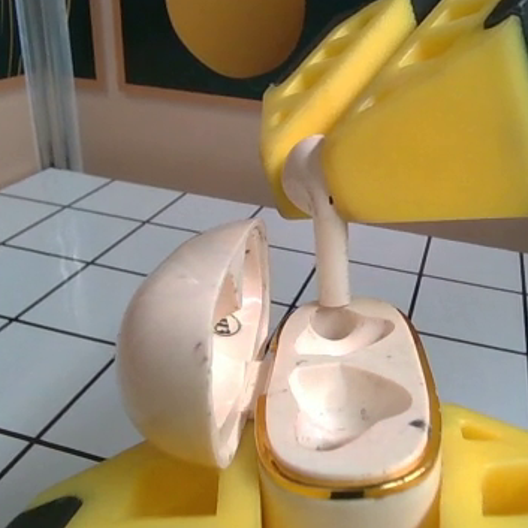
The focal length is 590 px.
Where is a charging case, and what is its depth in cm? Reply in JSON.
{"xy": [338, 392], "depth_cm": 7.8}
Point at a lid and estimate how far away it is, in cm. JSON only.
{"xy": [195, 332], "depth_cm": 6.1}
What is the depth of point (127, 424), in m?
0.375
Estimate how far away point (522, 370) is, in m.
0.458
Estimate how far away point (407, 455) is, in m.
0.063
